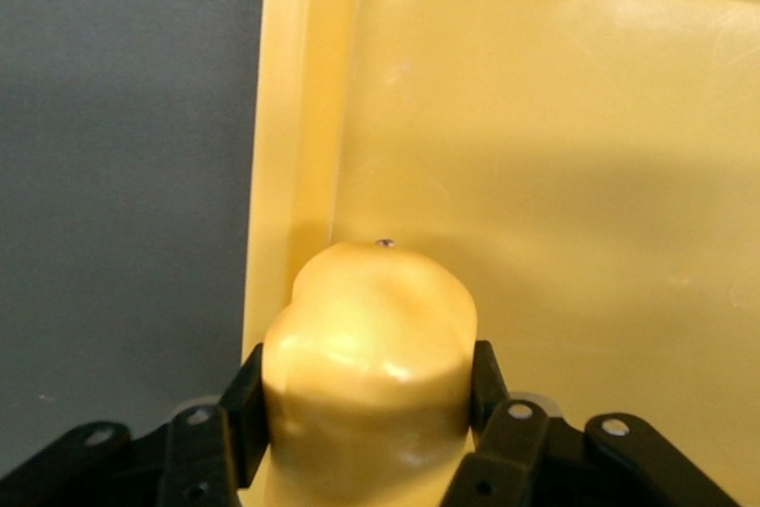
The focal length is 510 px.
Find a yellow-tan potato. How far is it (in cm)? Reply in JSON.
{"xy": [371, 369], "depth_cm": 12.3}
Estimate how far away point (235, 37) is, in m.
0.181
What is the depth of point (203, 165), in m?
0.193
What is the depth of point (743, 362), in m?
0.213
